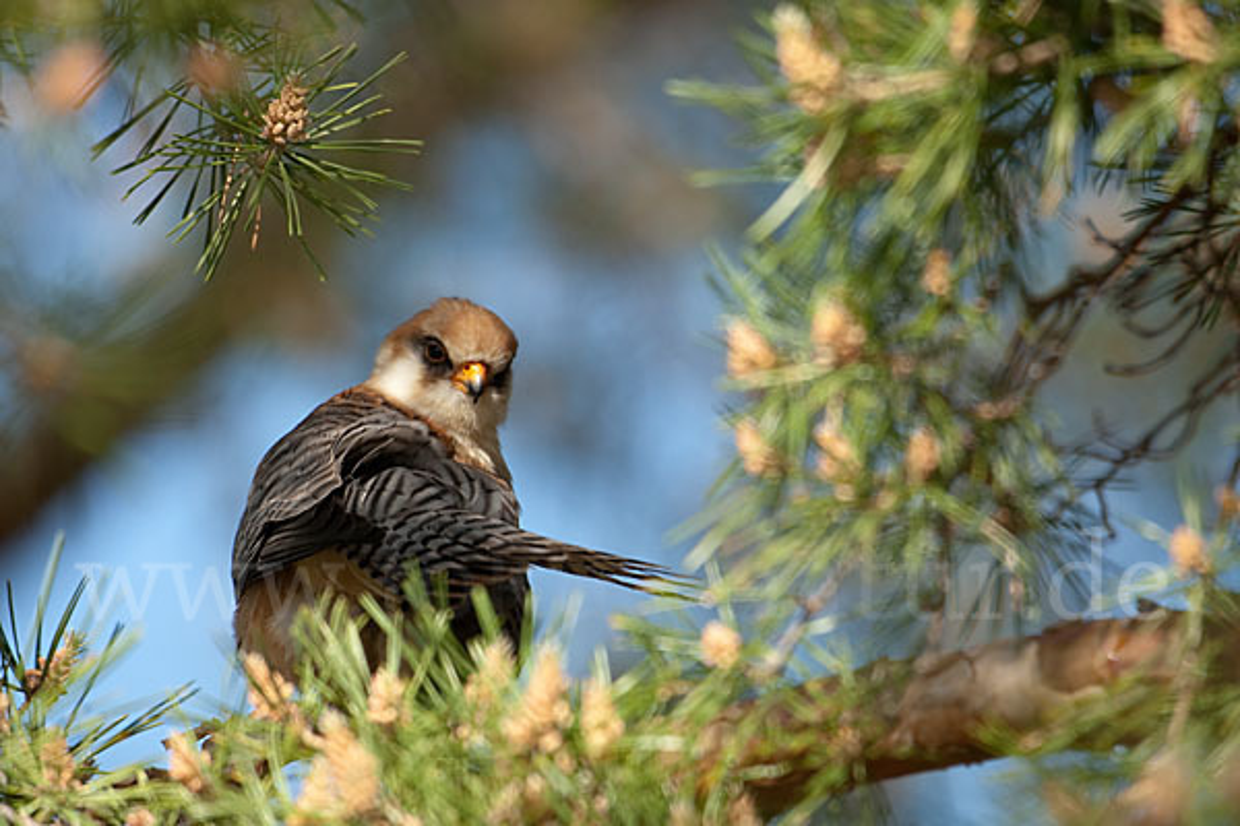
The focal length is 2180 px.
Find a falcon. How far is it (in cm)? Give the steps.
Position in the image: (401, 492)
Edge pixels: (236, 620), (509, 393)
Size in pixels = √((509 − 236)² + (620 − 393)²) = 355 px
True size ≈ 15.5 cm
Distance = focal length × true size / size in pixels = 2180 × 15.5 / 355 = 95.2 cm
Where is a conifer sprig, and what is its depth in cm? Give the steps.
Position in the image: (263, 153)
Edge pixels: (118, 170), (416, 141)
Size in pixels = √((416 − 118)² + (170 − 141)²) = 299 px
True size ≈ 10.5 cm
Distance = focal length × true size / size in pixels = 2180 × 10.5 / 299 = 76.6 cm
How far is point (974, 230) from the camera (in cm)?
67.6
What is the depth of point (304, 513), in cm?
90.6
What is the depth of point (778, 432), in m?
0.674
